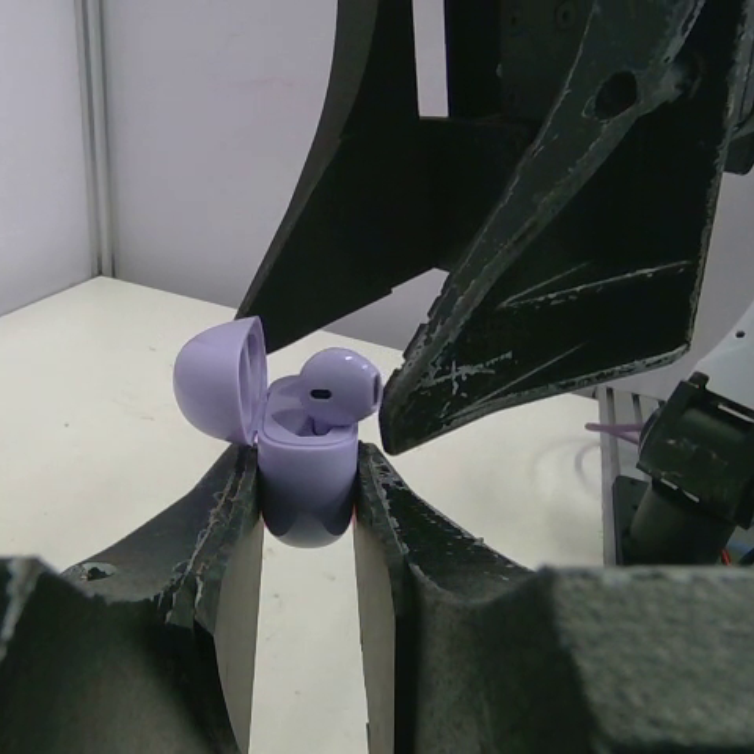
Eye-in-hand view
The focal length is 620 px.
Question: How broad is the earbud at 336,384 in cm? Number only.
Answer: 1.8

Question: depth from camera for the earbud at 336,384
[cm] Number only.
Answer: 12.7

